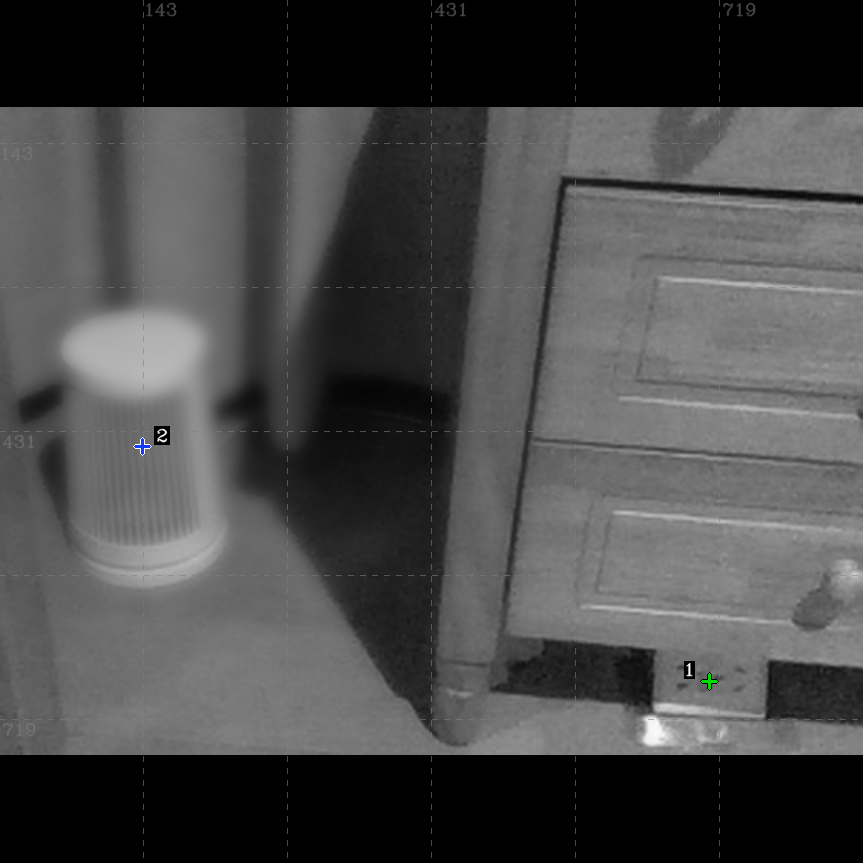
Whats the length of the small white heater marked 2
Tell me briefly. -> Best guess, 21.8 centimeters.
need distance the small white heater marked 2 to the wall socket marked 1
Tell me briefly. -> ~44.1 centimeters
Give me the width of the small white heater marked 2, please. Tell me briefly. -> About 11.3 centimeters across.
